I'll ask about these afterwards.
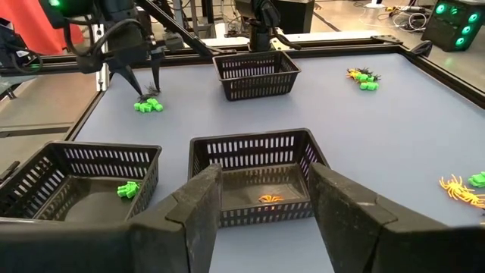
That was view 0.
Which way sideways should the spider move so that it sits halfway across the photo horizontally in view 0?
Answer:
left
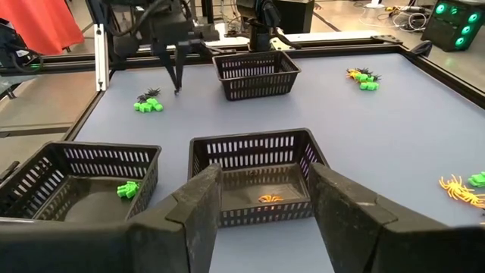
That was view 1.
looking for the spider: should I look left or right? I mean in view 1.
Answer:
right
